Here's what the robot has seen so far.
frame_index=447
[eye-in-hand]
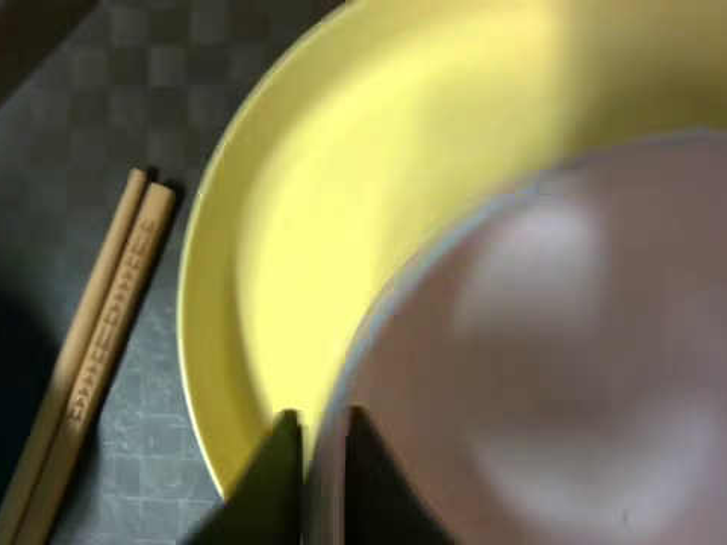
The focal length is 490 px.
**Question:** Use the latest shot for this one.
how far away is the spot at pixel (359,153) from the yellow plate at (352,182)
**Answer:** 0.8 cm

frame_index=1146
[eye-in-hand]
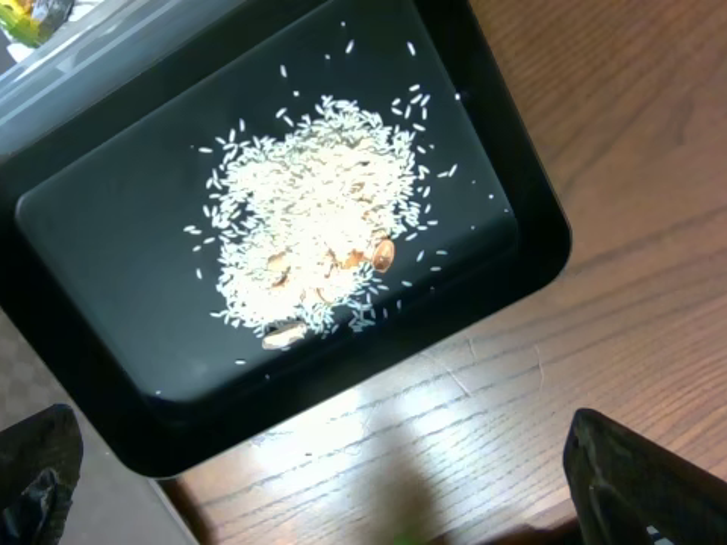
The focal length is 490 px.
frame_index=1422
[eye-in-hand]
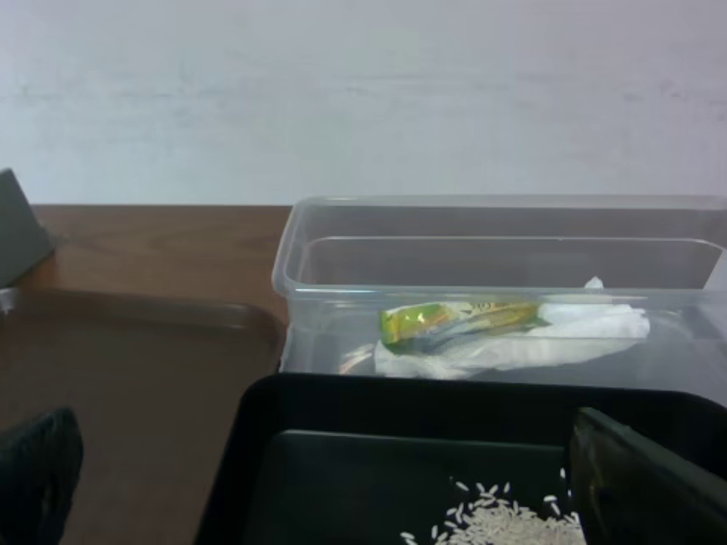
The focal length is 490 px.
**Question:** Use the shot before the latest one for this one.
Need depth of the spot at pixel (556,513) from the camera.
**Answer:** 34.7 cm

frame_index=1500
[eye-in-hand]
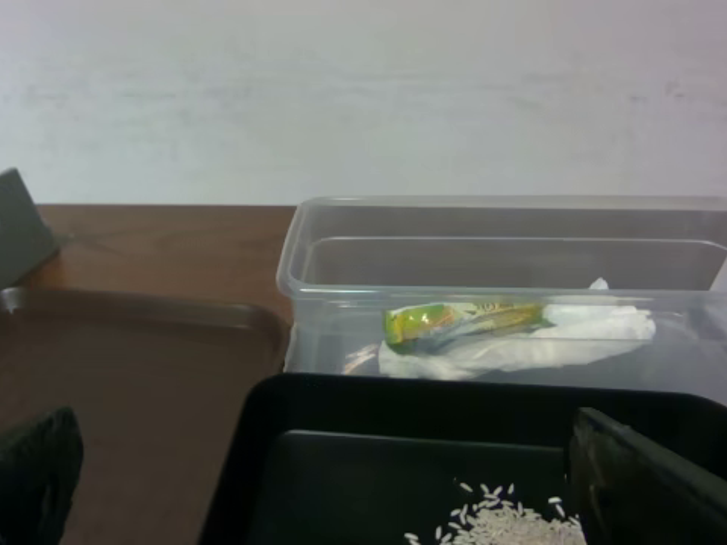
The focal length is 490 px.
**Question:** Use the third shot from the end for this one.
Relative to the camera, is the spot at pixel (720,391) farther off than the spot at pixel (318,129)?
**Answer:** Yes

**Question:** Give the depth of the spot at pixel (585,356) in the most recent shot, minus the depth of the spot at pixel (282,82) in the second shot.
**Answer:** 8.7 cm

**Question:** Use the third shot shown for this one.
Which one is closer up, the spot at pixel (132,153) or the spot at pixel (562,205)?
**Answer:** The spot at pixel (562,205)

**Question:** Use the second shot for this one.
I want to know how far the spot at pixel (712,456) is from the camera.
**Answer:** 34.5 cm

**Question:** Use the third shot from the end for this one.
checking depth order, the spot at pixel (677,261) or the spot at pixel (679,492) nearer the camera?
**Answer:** The spot at pixel (679,492)

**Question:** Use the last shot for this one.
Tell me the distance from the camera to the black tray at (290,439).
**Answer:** 30.2 cm

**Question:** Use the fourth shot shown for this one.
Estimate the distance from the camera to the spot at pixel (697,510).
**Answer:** 6.9 cm

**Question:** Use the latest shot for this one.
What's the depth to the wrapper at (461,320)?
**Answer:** 34.0 cm

